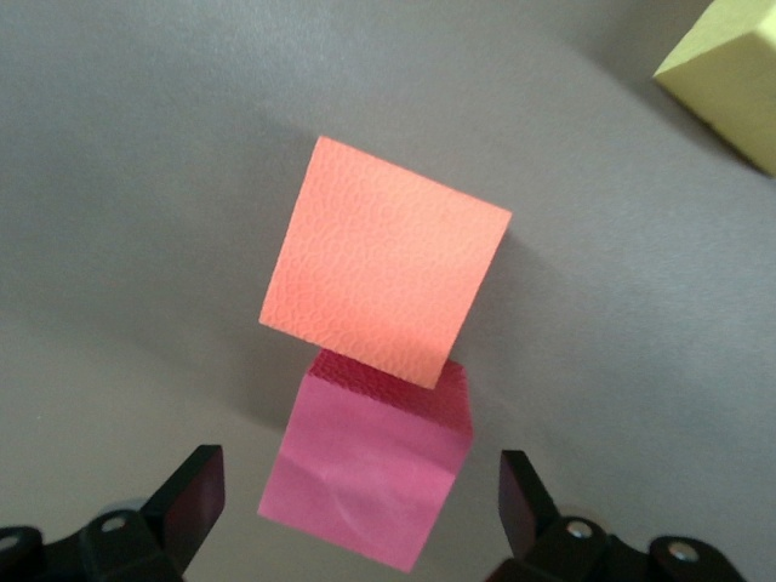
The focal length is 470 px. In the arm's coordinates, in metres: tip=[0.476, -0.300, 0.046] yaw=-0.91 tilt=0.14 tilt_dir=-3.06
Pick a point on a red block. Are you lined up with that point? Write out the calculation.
Red block: at (370, 480)
Where the gripper would land: (362, 473)
Error right in the picture ~ 0.003 m
Error up in the picture ~ 0.001 m
Picture right, in the arm's axes = (cos(yaw), sin(yaw)) = (cos(-0.91), sin(-0.91)) = (0.614, -0.790)
Picture up, in the arm's axes = (-sin(yaw), cos(yaw)) = (0.790, 0.614)
Move = error right * picture right + error up * picture up = 0.003 * (0.614, -0.790) + 0.001 * (0.790, 0.614) = (0.003, -0.002) m
Target = tip + move = (0.476, -0.300) + (0.003, -0.002) = (0.479, -0.302) m
Distance to move = sqrt(0.003**2 + (-0.002)**2) = 0.004 m
Lined up (within 0.02 m)? 0.004 < 0.02, so yes
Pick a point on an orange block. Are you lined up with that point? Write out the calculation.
Orange block: at (382, 279)
Where the gripper would land: (362, 473)
Error right in the picture ~ 0.010 m
Error up in the picture ~ 0.071 m
Picture right, in the arm's axes = (cos(yaw), sin(yaw)) = (cos(-0.91), sin(-0.91)) = (0.614, -0.790)
Picture up, in the arm's axes = (-sin(yaw), cos(yaw)) = (0.790, 0.614)
Move = error right * picture right + error up * picture up = 0.010 * (0.614, -0.790) + 0.071 * (0.790, 0.614) = (0.062, 0.036) m
Target = tip + move = (0.476, -0.300) + (0.062, 0.036) = (0.538, -0.264) m
Distance to move = sqrt(0.062**2 + 0.036**2) = 0.072 m
Lined up (within 0.02 m)? 0.072 >= 0.02, so no
